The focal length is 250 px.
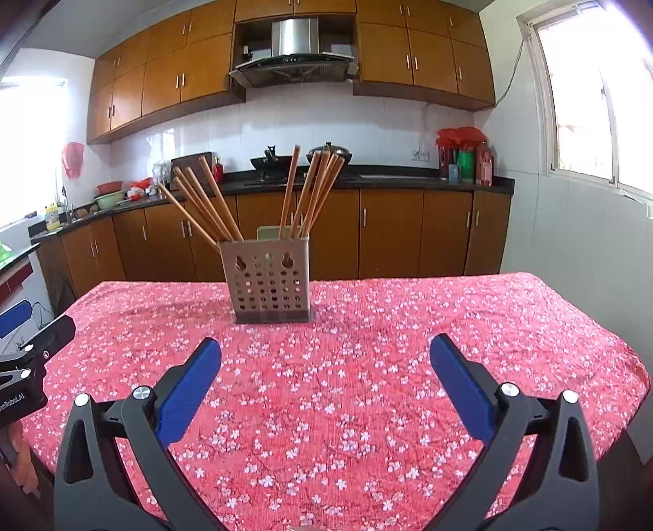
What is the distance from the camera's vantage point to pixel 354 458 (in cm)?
18.1

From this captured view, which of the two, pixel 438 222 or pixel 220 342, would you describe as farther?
pixel 438 222

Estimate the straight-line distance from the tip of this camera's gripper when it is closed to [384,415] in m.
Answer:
0.164

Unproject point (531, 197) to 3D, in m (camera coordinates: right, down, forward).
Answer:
(1.363, -0.451, 1.218)

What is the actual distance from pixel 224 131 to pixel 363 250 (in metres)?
1.479

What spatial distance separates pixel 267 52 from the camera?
4.843 feet

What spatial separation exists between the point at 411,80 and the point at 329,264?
141.5 cm

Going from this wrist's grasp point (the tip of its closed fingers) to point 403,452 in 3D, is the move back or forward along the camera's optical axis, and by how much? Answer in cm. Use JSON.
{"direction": "forward", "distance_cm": 5.1}

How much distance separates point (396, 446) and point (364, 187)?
139.4cm

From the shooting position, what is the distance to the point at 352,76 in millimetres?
1516

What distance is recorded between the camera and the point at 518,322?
13.79 inches

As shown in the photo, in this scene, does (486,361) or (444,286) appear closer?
(486,361)

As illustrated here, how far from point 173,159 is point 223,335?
2.085 meters

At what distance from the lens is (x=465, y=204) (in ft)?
4.761

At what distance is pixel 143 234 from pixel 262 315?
167.4cm

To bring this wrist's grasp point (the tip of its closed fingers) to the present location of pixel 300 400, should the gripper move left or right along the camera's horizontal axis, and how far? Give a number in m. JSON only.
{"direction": "left", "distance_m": 0.029}

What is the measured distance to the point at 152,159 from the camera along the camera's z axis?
5.850 feet

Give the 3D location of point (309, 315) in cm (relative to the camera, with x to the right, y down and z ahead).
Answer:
(-2.6, 8.0, 39.6)

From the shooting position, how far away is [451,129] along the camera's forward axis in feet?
5.487

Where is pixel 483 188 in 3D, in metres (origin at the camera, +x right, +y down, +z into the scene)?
(1.068, -0.521, 1.411)

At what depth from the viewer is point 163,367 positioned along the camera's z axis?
0.275m

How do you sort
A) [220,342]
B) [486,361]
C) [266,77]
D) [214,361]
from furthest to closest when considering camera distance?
[266,77], [220,342], [486,361], [214,361]

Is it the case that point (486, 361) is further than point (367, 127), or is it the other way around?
point (367, 127)

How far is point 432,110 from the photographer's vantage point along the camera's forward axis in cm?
170.2

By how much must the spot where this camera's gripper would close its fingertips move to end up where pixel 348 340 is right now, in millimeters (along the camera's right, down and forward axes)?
(31, 70, 220)

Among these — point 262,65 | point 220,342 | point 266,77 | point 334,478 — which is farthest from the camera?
point 266,77

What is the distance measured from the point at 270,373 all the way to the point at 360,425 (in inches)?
4.99
